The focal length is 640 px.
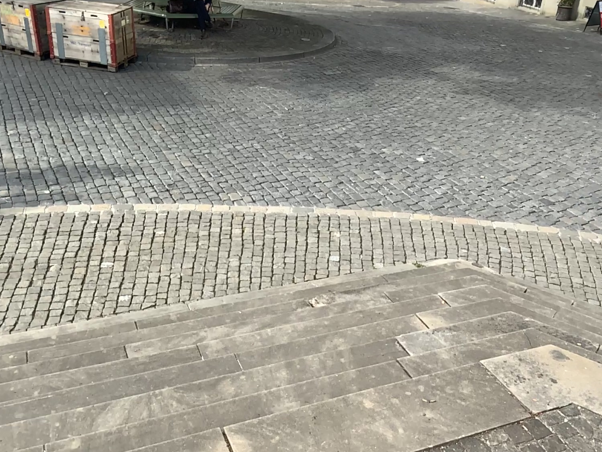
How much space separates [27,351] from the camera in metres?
3.89

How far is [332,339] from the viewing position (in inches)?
136

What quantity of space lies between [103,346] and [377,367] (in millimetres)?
1796

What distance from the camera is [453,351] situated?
296 cm

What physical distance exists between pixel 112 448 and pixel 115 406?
0.43 metres

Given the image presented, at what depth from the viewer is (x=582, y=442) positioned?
2410 mm

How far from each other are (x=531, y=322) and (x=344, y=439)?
61.5 inches

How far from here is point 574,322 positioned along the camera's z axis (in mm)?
3553

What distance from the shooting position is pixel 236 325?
409 centimetres

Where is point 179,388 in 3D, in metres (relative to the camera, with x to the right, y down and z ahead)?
(-0.56, 0.75, 2.94)

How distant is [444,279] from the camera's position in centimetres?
472

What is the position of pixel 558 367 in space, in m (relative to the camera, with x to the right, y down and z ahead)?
(1.14, 0.63, 2.82)

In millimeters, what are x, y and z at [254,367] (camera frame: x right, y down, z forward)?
(-231, 701, 3163)

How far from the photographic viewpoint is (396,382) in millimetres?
2746

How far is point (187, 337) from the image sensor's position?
12.7 feet
